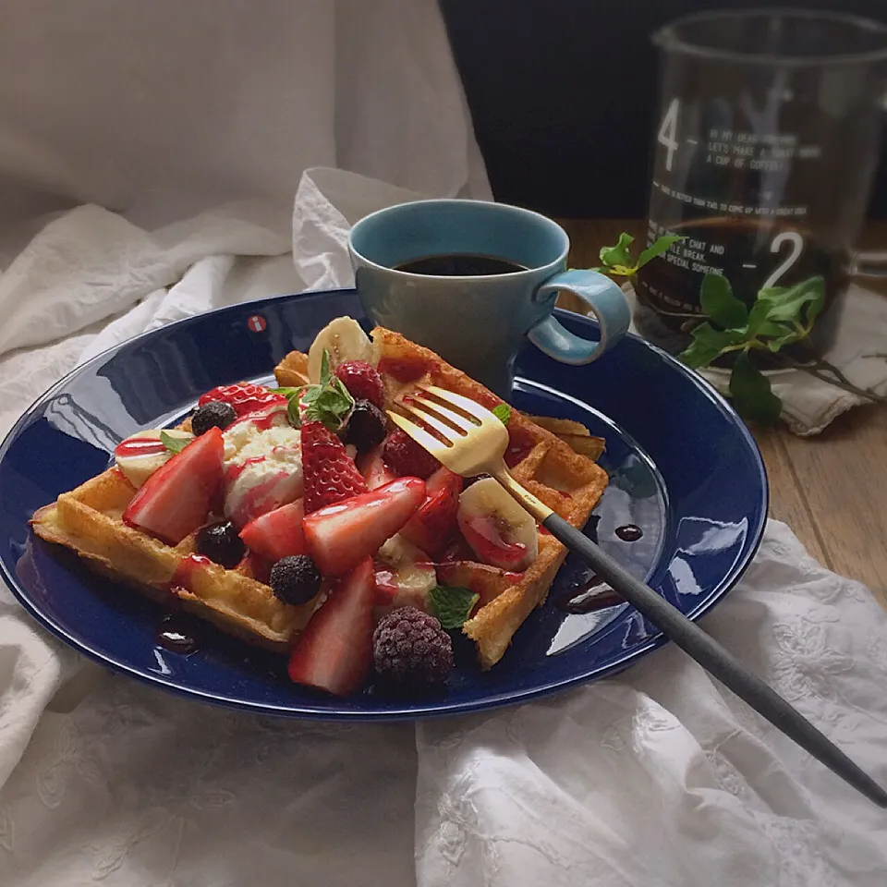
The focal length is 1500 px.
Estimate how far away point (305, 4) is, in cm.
73.6
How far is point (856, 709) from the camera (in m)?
0.472
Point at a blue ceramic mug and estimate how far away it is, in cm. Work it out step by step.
Position in the image: (479, 285)
Edge pixels: (348, 244), (625, 330)
Size in the image = √((625 - 348)² + (330 - 244)²) = 290 px
Actual size ≈ 11.0 cm
Distance = focal length × actual size / size in the image = 1500 × 11.0 / 290 = 56.9 cm
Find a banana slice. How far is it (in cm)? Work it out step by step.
Position in the image: (497, 527)
Edge pixels: (467, 487), (527, 566)
Size in the image = √((527 - 467)² + (566 - 487)²) = 99 px
Actual size ≈ 3.2 cm
Distance = focal length × actual size / size in the image = 1500 × 3.2 / 99 = 48.5 cm
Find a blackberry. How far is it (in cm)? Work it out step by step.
Position in the image: (412, 650)
Edge pixels: (386, 615), (439, 687)
Size in the image = √((439 - 386)² + (687 - 615)²) = 89 px
Actual size ≈ 2.7 cm
Distance = focal length × actual size / size in the image = 1500 × 2.7 / 89 = 45.5 cm
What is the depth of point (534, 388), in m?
0.604
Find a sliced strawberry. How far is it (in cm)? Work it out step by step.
Position in the image: (339, 637)
Edge pixels: (317, 688), (369, 559)
Size in the image = √((369 - 317)² + (688 - 559)²) = 139 px
Actual size ≈ 4.2 cm
Distance = focal length × actual size / size in the image = 1500 × 4.2 / 139 = 45.3 cm
